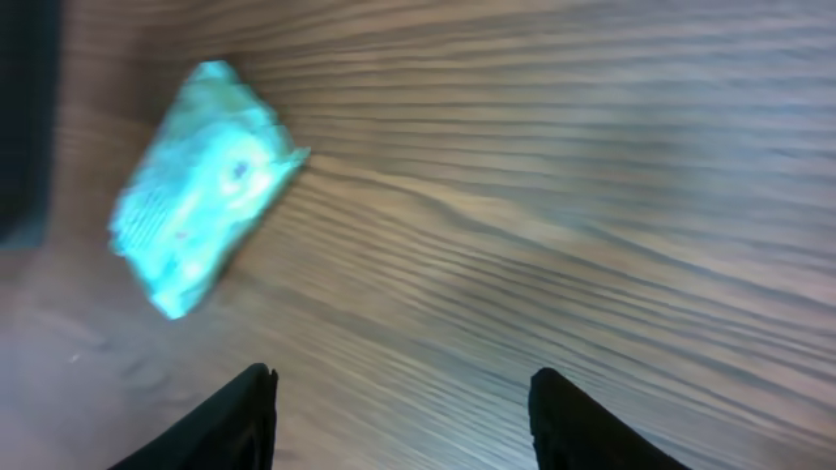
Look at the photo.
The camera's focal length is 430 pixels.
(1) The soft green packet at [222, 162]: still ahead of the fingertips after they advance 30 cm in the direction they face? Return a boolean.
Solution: false
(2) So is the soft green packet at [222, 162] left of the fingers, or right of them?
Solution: left
